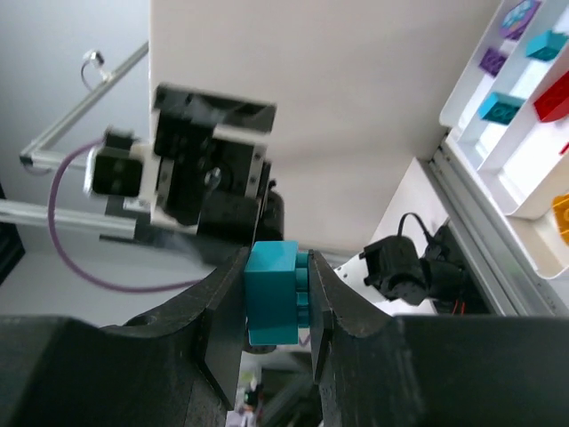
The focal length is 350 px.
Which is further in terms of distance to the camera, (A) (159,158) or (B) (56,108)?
(B) (56,108)

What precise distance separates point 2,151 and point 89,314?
1.541m

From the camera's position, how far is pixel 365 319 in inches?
2.92

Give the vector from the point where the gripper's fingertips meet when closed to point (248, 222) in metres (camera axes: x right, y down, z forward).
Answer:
(-0.030, -0.009, 0.140)

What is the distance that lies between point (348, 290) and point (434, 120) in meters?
0.669

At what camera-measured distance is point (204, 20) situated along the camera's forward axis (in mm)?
570

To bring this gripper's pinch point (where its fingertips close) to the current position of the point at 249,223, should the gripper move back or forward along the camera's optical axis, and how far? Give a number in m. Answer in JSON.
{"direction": "forward", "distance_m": 0.140}

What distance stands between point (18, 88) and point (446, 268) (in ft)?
9.744

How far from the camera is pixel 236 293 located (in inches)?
4.33

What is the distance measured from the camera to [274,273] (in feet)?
0.407

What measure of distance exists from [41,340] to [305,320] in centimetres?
10.5

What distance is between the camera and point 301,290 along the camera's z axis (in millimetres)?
128

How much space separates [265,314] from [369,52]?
0.586 m

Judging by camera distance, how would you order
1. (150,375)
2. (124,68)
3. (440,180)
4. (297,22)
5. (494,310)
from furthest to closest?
(124,68) → (440,180) → (297,22) → (494,310) → (150,375)

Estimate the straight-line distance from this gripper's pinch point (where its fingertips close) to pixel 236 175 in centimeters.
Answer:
16.3

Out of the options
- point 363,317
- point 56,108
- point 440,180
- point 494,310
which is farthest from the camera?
point 56,108

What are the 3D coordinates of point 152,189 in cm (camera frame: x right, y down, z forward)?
(-12.5, -2.0, 31.1)

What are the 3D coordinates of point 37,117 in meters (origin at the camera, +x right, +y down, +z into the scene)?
(-1.855, -0.679, 2.514)

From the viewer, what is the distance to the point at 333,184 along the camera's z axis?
781mm

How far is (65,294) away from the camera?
326.7cm

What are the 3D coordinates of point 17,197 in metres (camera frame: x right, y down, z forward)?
(-2.393, -0.121, 3.001)

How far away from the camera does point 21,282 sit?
329.2 centimetres

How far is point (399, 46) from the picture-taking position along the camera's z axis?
596 mm

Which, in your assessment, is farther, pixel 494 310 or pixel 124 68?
pixel 124 68

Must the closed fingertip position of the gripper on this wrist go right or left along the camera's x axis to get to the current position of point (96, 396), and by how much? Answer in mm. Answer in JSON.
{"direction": "left", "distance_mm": 17}

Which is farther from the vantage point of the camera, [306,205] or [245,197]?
[306,205]
